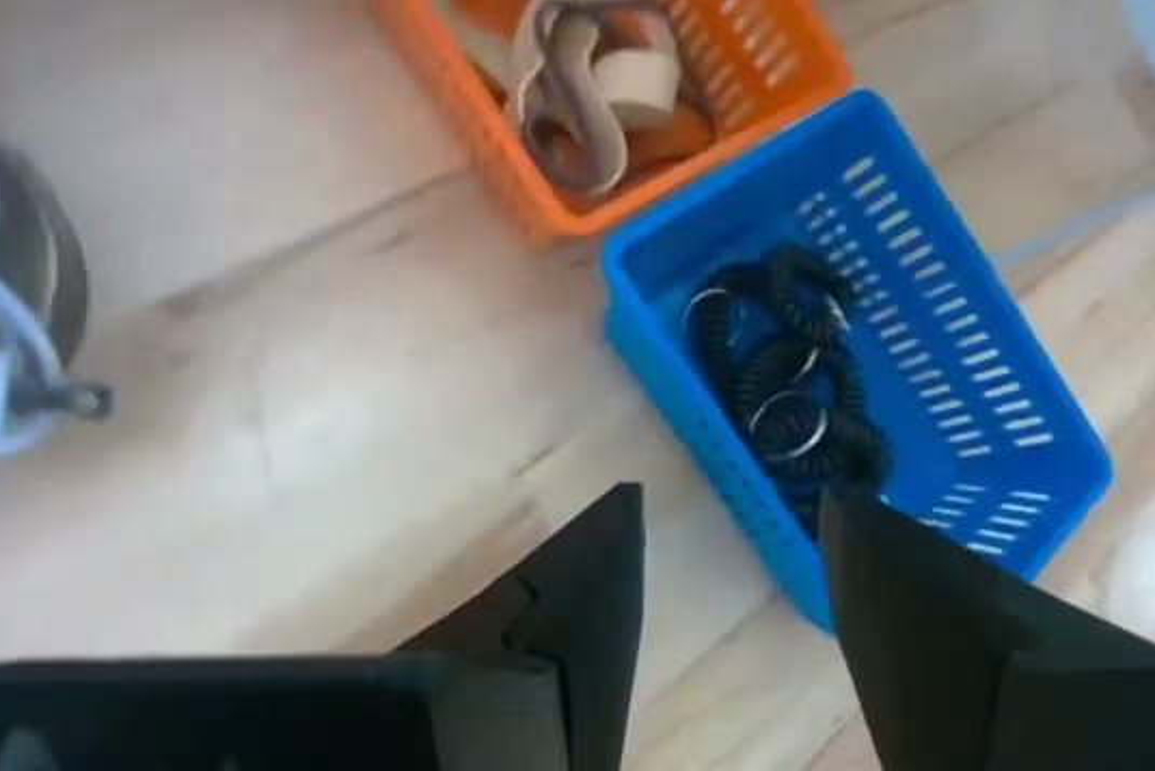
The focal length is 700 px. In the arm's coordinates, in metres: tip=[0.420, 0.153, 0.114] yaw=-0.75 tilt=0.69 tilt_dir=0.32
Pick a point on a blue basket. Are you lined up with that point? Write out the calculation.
Blue basket: pixel (1002, 461)
Spot straight below the gripper: (571, 538)
Gap right in the image ≈ 0.154 m
Gap up in the image ≈ 0.027 m
Image right, in the arm's axes = (cos(yaw), sin(yaw)) = (cos(-0.75), sin(-0.75)) = (0.732, -0.682)
Image up, in the arm's axes = (-sin(yaw), cos(yaw)) = (0.682, 0.732)
Move = gap right × image right + gap up × image up = 0.154 × (0.732, -0.682) + 0.027 × (0.682, 0.732) = (0.131, -0.085) m
Goal = tip + move = (0.420, 0.153) + (0.131, -0.085) = (0.551, 0.068) m
Length of the move = √(0.131² + (-0.085)²) = 0.156 m
Lined up (within 0.02 m)? 0.156 ≥ 0.02, so no
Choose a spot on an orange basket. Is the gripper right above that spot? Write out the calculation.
Orange basket: pixel (767, 61)
Spot straight below the gripper: (571, 538)
Gap right in the image ≈ 0.050 m
Gap up in the image ≈ 0.152 m
Image right, in the arm's axes = (cos(yaw), sin(yaw)) = (cos(-0.75), sin(-0.75)) = (0.732, -0.682)
Image up, in the arm's axes = (-sin(yaw), cos(yaw)) = (0.682, 0.732)
Move = gap right × image right + gap up × image up = 0.050 × (0.732, -0.682) + 0.152 × (0.682, 0.732) = (0.140, 0.077) m
Goal = tip + move = (0.420, 0.153) + (0.140, 0.077) = (0.560, 0.230) m
Length of the move = √(0.140² + 0.077²) = 0.160 m
Lined up (within 0.02 m)? 0.160 ≥ 0.02, so no
